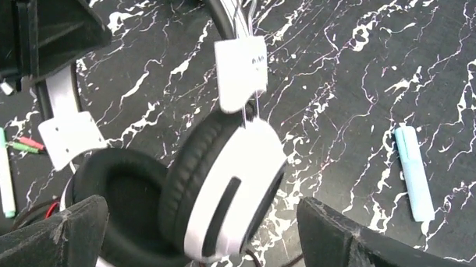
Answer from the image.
sideways move to the light blue highlighter seen at x=404, y=132 ... right: 24.1 cm
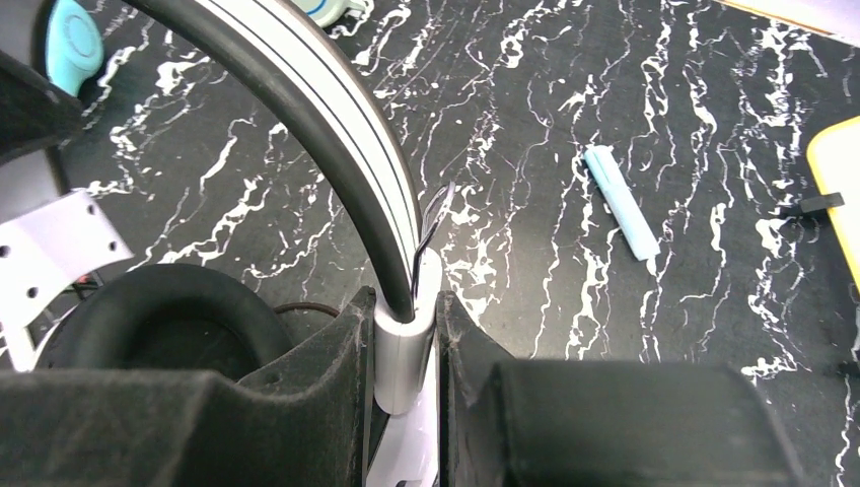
sideways move to the ear cup seen at x=207, y=327 ... left: 9.8 cm
